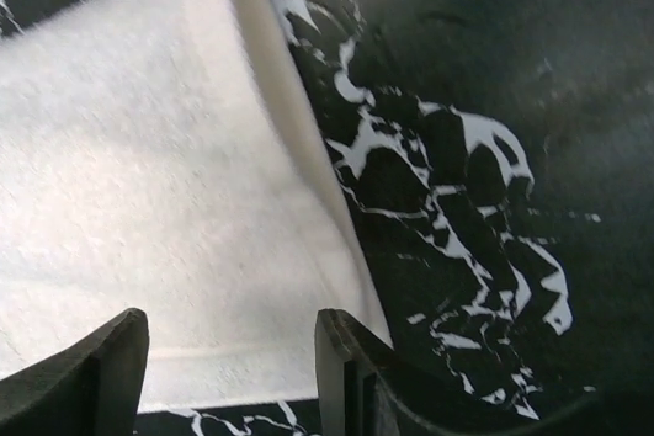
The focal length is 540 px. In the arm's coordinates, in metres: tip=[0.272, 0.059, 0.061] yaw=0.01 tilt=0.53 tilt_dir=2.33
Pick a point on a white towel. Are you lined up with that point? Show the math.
White towel: at (75, 184)
Spot straight below the gripper: (283, 246)
Error right in the picture: about -0.086 m
Error up in the picture: about 0.012 m
Picture right, in the arm's axes = (cos(yaw), sin(yaw)) = (cos(0.01), sin(0.01)) = (1.000, 0.010)
Picture up, in the arm's axes = (-sin(yaw), cos(yaw)) = (-0.010, 1.000)
Move = error right * picture right + error up * picture up = -0.086 * (1.000, 0.010) + 0.012 * (-0.010, 1.000) = (-0.086, 0.011) m
Goal = tip + move = (0.272, 0.059) + (-0.086, 0.011) = (0.186, 0.070) m
Length of the move = sqrt((-0.086)^2 + 0.011^2) = 0.087 m
Lined up (within 0.02 m)? 0.087 >= 0.02, so no
